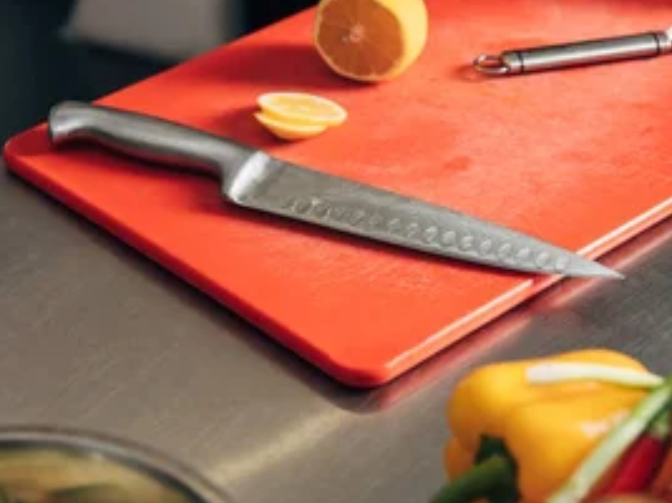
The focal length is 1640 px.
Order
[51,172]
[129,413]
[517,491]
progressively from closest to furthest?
[517,491], [129,413], [51,172]

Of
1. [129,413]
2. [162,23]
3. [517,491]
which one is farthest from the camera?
[162,23]

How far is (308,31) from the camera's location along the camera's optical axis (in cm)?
129

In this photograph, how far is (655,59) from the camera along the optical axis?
125cm

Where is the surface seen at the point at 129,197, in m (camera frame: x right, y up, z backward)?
(-0.14, 0.04, -1.08)

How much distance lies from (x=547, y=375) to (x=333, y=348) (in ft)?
0.82

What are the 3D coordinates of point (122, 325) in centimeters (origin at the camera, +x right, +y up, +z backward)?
(-13, -4, -100)

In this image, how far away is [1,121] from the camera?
264 centimetres

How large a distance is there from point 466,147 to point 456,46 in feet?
0.50

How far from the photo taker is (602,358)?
30.0 inches

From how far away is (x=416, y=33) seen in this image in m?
1.20

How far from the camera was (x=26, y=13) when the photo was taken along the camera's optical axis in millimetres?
2897

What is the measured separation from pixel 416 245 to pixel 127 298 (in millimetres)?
184

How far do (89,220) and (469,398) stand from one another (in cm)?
41

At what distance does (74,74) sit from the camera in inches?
108

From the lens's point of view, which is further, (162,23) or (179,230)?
(162,23)

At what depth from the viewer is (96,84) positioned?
8.89 feet

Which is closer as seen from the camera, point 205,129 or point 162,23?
point 205,129

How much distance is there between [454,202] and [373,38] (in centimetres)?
17

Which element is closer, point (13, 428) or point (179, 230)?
point (13, 428)

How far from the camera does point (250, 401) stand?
0.94 metres

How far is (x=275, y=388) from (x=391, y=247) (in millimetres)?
140

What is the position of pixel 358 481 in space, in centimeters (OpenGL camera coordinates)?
(1, -12, -89)
